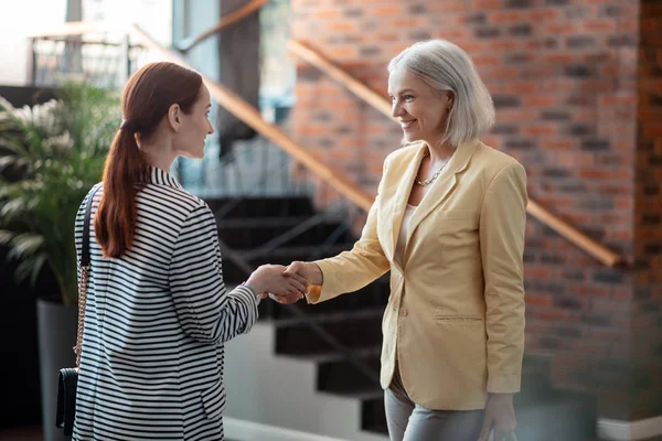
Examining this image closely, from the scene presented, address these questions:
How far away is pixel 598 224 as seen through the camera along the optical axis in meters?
5.30

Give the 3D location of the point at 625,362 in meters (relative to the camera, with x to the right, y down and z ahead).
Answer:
(1.40, 0.68, 4.95)

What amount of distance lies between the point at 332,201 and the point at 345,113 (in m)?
0.58

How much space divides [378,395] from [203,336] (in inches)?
112

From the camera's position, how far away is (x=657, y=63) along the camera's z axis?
5172 mm

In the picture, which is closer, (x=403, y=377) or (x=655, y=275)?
(x=403, y=377)

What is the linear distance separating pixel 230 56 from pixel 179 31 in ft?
4.39

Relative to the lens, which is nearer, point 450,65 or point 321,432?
point 450,65

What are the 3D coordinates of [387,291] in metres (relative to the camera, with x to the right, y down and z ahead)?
(0.32, 0.41, 5.91)

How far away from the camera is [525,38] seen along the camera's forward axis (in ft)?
18.2

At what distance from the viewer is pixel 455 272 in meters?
2.42

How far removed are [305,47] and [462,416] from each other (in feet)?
14.4

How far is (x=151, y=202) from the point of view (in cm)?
221

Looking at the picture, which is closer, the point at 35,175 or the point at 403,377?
the point at 403,377

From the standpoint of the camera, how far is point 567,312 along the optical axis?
544cm

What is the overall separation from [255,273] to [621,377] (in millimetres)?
2895

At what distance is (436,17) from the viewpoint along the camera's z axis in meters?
5.97

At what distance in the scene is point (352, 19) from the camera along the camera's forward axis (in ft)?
20.9

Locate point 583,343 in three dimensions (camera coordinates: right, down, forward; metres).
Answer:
(1.29, 0.63, 5.31)

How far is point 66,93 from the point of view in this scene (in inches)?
197

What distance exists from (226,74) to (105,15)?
147 centimetres
